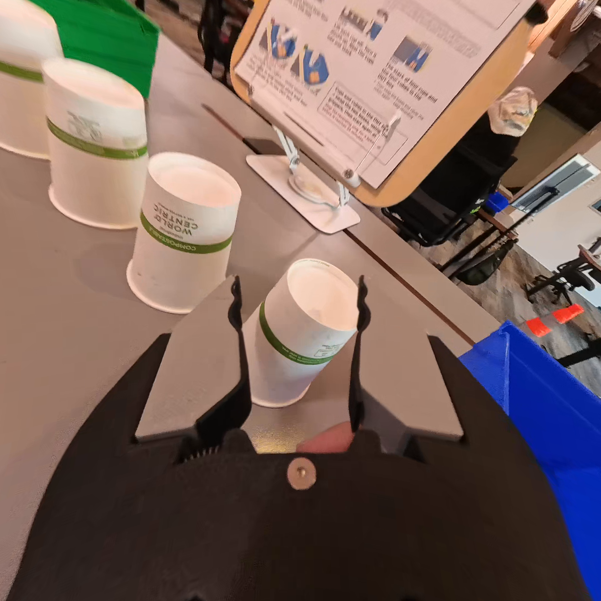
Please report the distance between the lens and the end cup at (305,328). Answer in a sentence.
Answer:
The distance between the lens and the end cup at (305,328) is 15.4 centimeters.
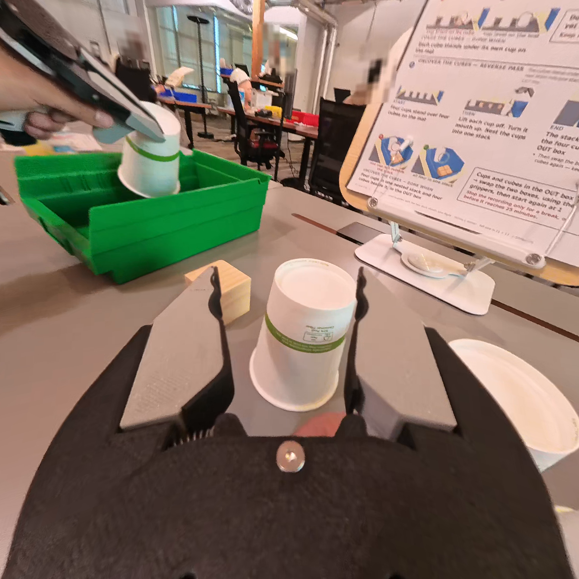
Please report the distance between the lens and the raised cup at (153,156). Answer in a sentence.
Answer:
The distance between the lens and the raised cup at (153,156) is 34.6 centimeters.
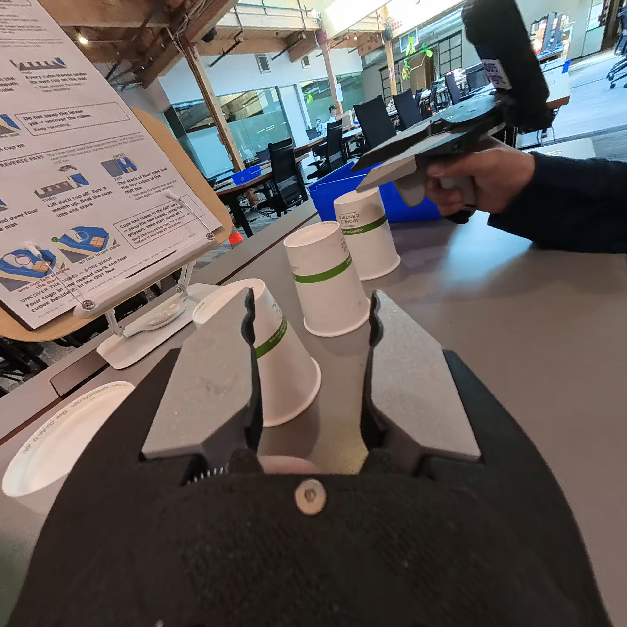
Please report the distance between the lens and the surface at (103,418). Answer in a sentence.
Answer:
The distance between the lens and the surface at (103,418) is 14.0 centimeters.
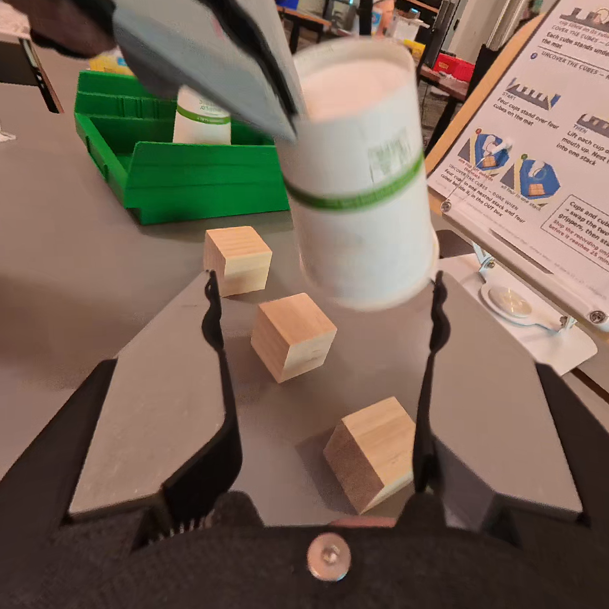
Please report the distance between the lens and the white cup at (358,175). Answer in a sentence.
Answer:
The distance between the lens and the white cup at (358,175) is 15.1 centimeters.
